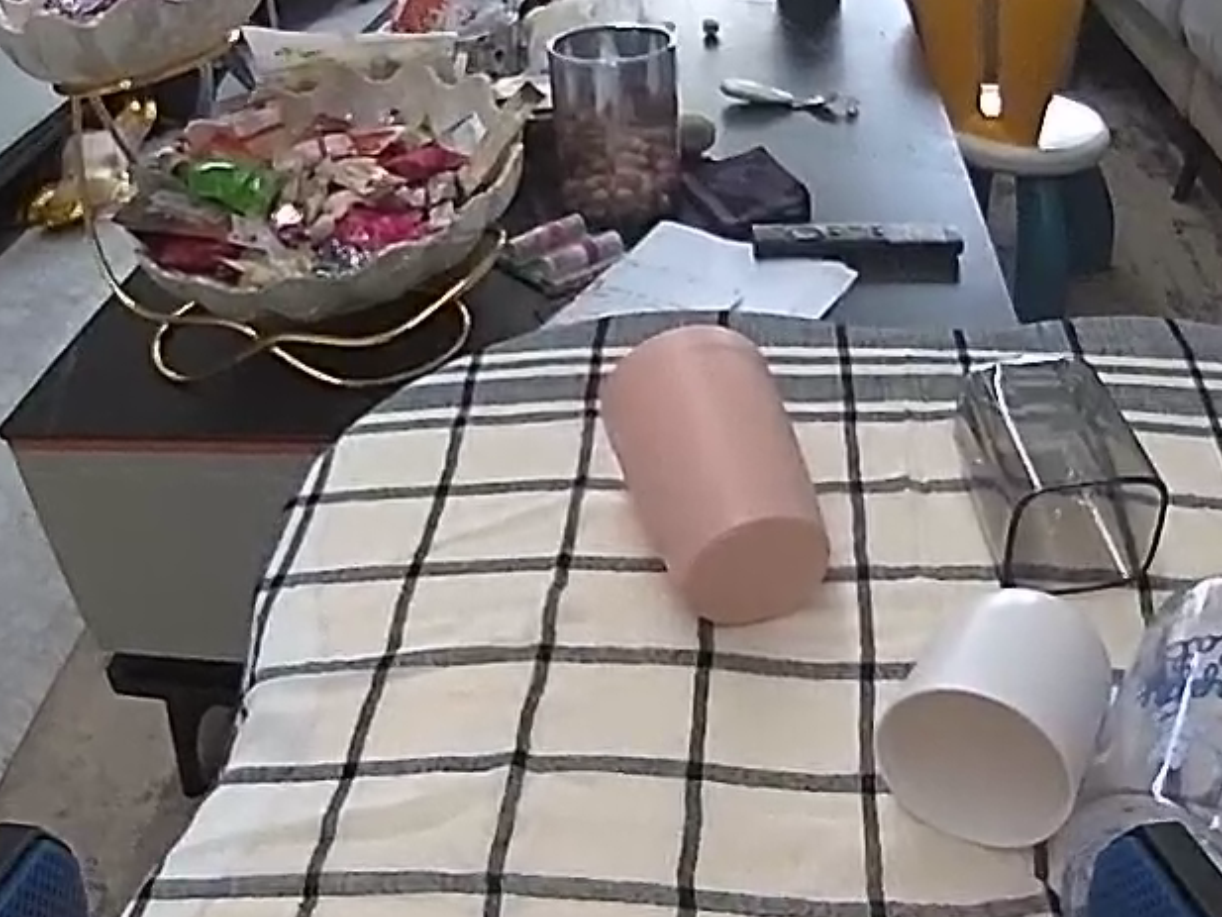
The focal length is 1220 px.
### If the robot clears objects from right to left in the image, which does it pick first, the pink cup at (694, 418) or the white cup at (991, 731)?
The white cup

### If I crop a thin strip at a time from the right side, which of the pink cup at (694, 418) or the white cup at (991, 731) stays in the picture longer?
The pink cup

